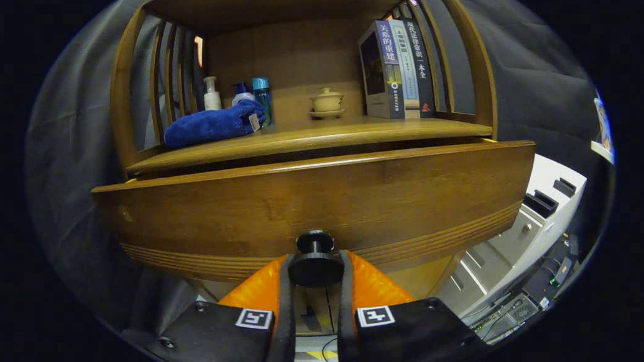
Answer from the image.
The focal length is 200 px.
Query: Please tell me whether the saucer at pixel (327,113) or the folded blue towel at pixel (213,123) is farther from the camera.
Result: saucer
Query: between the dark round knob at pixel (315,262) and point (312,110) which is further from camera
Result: point (312,110)
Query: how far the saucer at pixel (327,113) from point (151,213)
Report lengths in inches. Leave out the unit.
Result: 16.1
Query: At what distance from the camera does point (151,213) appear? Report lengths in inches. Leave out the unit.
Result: 5.4
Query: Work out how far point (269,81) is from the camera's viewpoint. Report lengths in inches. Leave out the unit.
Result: 19.2
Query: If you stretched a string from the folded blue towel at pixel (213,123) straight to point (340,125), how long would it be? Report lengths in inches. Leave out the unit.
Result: 8.1
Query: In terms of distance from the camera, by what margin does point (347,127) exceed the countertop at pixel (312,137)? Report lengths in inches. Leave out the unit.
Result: 2.0
